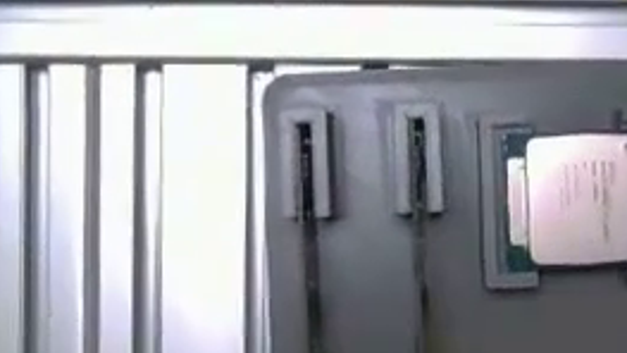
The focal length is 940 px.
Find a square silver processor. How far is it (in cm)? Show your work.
Position in the image: (582, 196)
Opposite edges: (584, 134), (584, 265)
Apparent size = 265 - 134 = 131 px
Actual size ≈ 4.2 cm
Depth = focal length × actual size / apparent size = 940 × 4.2 / 131 = 30.1 cm
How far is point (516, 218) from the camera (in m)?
0.305
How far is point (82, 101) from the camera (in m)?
0.331
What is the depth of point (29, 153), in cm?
33.3
